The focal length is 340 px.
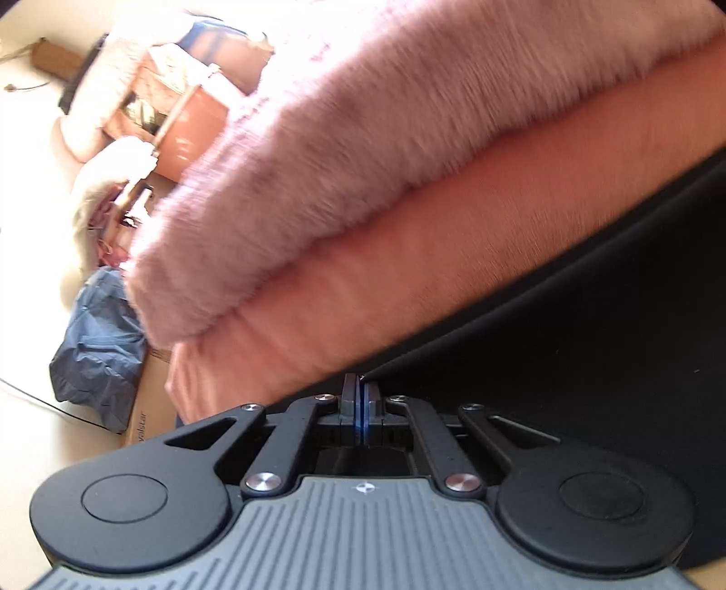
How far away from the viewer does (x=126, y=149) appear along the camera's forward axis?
106.1cm

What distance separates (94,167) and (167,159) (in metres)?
0.573

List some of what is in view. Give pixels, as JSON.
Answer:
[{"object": "pants", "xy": [589, 354]}, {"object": "fluffy blanket", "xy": [363, 149]}]

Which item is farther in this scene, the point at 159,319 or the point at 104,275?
the point at 104,275

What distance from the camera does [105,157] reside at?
1002 mm

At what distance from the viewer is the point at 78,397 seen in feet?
2.671

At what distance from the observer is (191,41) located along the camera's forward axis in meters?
1.319

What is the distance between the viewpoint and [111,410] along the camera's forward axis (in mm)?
885

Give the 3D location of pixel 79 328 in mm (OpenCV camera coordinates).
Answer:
(-927, 104, 831)

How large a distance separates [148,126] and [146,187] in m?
0.342

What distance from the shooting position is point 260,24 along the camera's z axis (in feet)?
4.649

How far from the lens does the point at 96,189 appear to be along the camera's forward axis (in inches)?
38.59

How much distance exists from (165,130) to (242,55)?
635mm

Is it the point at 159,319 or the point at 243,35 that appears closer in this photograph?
the point at 159,319

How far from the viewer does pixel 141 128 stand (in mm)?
1321

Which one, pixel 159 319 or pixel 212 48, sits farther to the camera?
pixel 212 48

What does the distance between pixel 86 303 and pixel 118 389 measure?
333 mm

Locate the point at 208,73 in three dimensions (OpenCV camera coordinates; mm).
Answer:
(-804, -1200, 1383)
